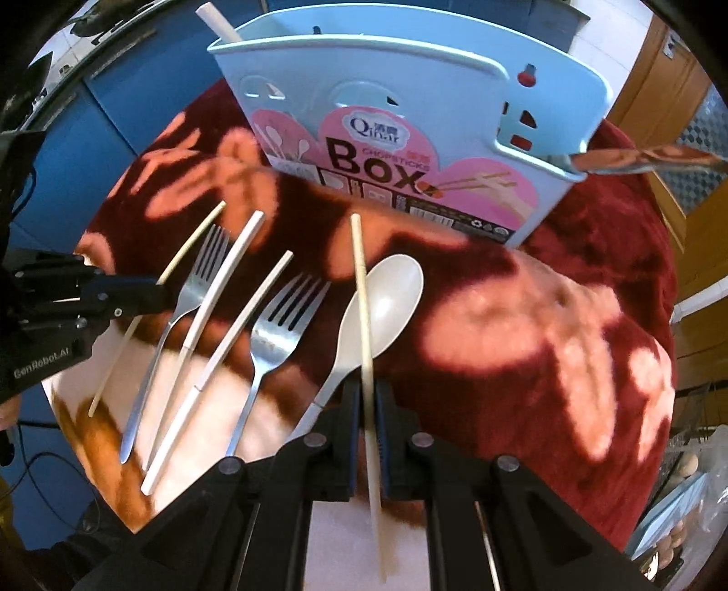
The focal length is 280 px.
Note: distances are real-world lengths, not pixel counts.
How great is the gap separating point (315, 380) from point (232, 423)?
50 millimetres

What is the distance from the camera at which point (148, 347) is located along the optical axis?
0.449ft

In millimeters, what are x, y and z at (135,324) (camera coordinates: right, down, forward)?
(-154, 6, 141)

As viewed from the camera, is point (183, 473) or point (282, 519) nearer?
point (282, 519)

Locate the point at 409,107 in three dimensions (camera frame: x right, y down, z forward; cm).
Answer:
(1.7, -8.0, 8.4)

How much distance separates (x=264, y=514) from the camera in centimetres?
4.8

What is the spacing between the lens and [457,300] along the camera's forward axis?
13.6 centimetres

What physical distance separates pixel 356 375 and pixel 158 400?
122 millimetres

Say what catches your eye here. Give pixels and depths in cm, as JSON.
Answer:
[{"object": "cream spoon", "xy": [386, 301], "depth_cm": 12.8}, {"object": "blue utensil box", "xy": [408, 113], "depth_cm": 8.7}]

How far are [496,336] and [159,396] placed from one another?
192 millimetres

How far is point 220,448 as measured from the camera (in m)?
0.118

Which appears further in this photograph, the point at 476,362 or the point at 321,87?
the point at 476,362

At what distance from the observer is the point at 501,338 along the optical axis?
0.129 m

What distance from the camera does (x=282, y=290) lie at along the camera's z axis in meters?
0.136

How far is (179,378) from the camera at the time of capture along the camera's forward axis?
0.426 ft

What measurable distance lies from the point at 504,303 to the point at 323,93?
134 mm

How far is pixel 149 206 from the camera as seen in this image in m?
0.171
